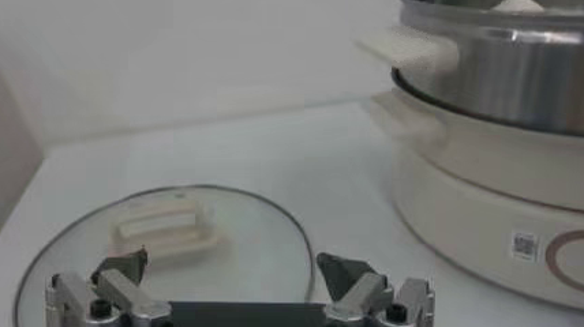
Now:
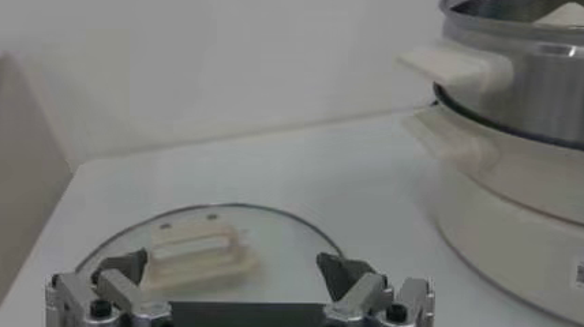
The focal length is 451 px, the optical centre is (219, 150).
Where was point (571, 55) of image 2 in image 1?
[513, 39]
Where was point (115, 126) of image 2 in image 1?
[86, 110]
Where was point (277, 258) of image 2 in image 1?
[243, 236]
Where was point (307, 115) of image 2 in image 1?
[276, 101]
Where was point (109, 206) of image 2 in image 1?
[79, 188]
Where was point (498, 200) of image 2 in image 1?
[448, 178]
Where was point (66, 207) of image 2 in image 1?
[35, 190]
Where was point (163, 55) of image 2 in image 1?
[134, 39]
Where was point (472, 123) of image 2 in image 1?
[424, 104]
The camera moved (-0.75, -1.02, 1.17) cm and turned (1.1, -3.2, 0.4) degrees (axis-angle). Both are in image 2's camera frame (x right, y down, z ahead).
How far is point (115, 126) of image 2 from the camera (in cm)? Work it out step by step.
Same point in image 1: (86, 110)
Lens distortion: small
Corrected for the turn = (86, 110) rotated by (-1.1, 3.2, -0.4) degrees = (113, 120)
Shift in y = 120 - 126 = -6 px, too small to triangulate
Depth by eye ≈ 72.5 cm
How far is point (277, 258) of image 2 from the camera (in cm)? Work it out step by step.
Same point in image 1: (243, 236)
Lens distortion: small
Corrected for the turn = (243, 236) rotated by (-1.1, 3.2, -0.4) degrees = (269, 245)
Shift in y = 245 - 258 = -13 px
Pixels from centre = 245 - 150 = 95 px
Depth = (focal length * move down - pixels from centre * move ahead) / shift = (451 * (-1.02) - 95 * 1.17) / (-13) = (-460.02 - 111.15) / (-13) = -571.17 / (-13) = 43.9 cm
